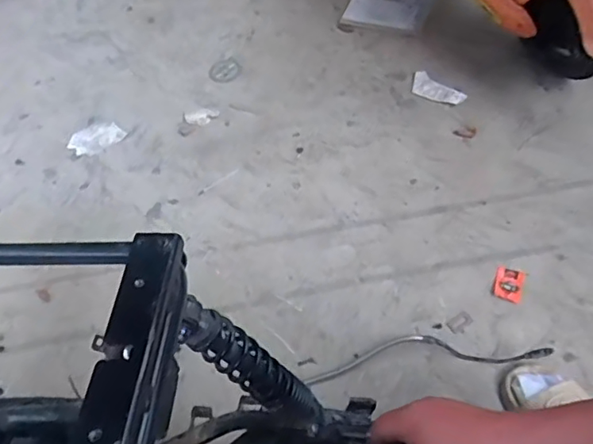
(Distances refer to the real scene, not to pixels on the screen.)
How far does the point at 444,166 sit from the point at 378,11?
585 millimetres

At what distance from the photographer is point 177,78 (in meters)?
1.445

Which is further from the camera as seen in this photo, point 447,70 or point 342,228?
point 447,70

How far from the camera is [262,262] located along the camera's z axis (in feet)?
3.712

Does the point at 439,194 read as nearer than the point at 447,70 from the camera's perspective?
Yes

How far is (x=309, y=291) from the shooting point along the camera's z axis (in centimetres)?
107.8

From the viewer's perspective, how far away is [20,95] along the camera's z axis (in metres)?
1.505

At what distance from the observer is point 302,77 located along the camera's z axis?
1.398m

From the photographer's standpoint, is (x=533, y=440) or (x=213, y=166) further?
(x=213, y=166)

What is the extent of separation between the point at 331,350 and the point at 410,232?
0.997ft

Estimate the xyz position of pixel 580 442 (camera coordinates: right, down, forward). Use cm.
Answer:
(20.1, 15.6, 37.9)

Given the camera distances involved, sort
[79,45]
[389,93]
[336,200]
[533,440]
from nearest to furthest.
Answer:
[533,440] → [336,200] → [389,93] → [79,45]

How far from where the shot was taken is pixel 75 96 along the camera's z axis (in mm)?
1466

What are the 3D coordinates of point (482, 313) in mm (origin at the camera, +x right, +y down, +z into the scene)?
(348, 172, 1016)

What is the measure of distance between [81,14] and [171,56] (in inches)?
16.05

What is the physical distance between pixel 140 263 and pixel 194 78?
1.138 m

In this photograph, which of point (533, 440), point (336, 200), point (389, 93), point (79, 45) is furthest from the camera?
point (79, 45)

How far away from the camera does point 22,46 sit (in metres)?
1.537

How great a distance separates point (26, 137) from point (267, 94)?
0.591m

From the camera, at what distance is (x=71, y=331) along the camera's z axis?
1087mm

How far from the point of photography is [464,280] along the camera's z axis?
1059 mm

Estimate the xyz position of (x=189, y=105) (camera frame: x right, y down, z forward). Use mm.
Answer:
(-266, -291, 1379)

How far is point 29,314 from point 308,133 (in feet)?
2.300
